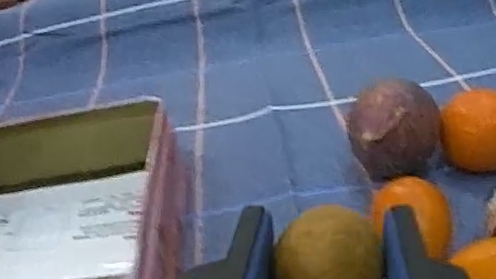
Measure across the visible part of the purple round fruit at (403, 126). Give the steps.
Physical span ≈ 4.5 cm
Edges: (348, 134), (440, 122)
Span in pixels = √((440 - 348)² + (134 - 122)²) = 93 px
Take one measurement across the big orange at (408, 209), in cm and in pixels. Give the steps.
Physical span ≈ 3.5 cm
Edges: (375, 193), (451, 230)
Span in pixels = √((451 - 375)² + (230 - 193)²) = 85 px
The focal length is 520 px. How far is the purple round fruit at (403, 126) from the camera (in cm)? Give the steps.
Depth = focal length × physical span / span in pixels = 520 × 4.5 / 93 = 25.2 cm
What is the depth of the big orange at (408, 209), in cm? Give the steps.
Depth = focal length × physical span / span in pixels = 520 × 3.5 / 85 = 21.4 cm
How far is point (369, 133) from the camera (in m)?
0.245
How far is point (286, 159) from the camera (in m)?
0.288
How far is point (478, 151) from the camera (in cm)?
25.0
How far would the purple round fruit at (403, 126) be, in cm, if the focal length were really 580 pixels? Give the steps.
Depth = focal length × physical span / span in pixels = 580 × 4.5 / 93 = 28.1 cm
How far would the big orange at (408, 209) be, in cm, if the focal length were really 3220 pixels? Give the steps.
Depth = focal length × physical span / span in pixels = 3220 × 3.5 / 85 = 132.6 cm
